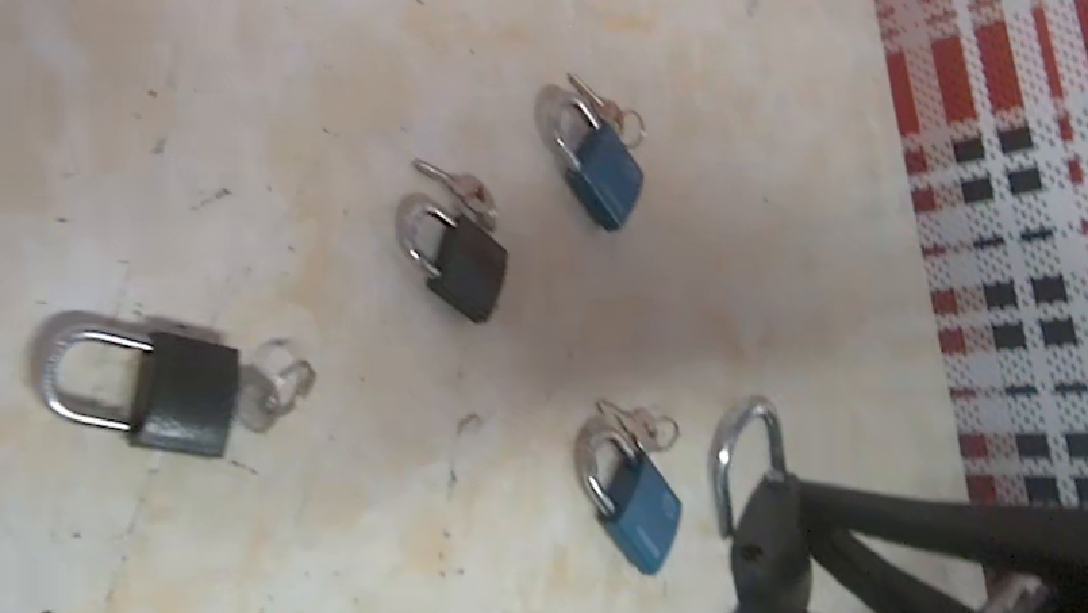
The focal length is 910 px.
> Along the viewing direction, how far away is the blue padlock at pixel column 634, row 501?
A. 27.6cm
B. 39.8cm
B.
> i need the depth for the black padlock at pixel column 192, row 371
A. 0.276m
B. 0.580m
A.
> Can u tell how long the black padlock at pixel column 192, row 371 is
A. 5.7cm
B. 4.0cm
A.
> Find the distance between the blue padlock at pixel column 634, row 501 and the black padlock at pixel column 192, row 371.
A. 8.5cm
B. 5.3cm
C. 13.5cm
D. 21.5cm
D.
